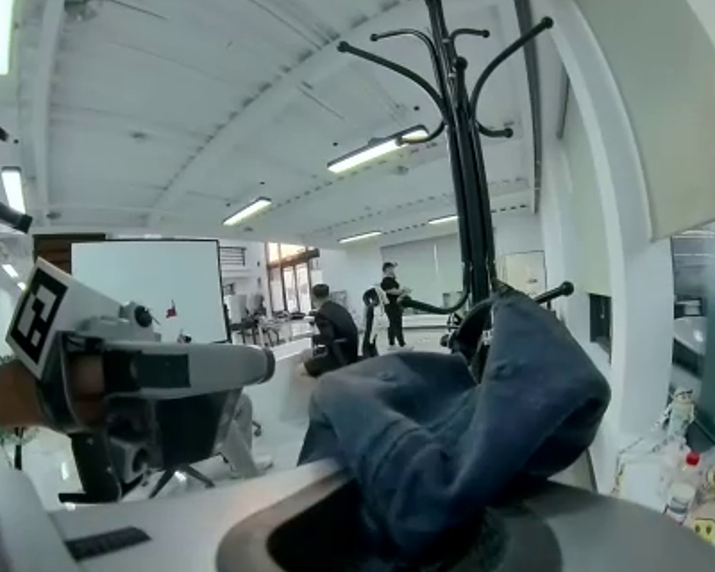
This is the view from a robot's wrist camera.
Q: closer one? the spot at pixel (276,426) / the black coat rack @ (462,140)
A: The black coat rack @ (462,140)
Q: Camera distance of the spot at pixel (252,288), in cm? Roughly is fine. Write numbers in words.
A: Four hundred sixteen centimetres
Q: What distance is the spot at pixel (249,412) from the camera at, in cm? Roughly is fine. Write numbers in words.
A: One hundred sixty-five centimetres
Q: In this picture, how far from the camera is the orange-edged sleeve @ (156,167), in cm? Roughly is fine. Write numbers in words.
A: No orange-edged sleeve in view
